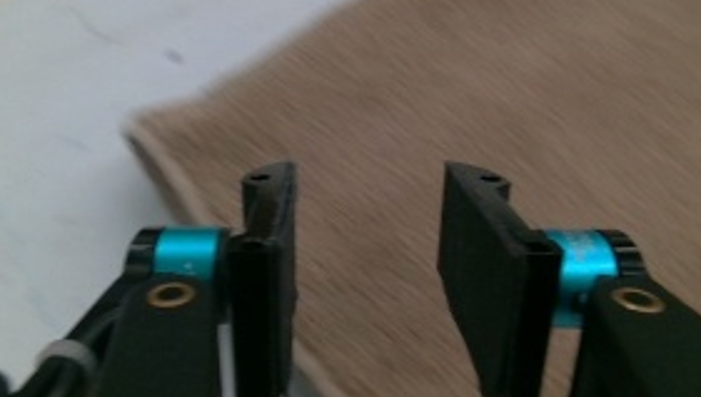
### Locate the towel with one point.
599,96

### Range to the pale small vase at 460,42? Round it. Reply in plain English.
The camera can't see the pale small vase from here.

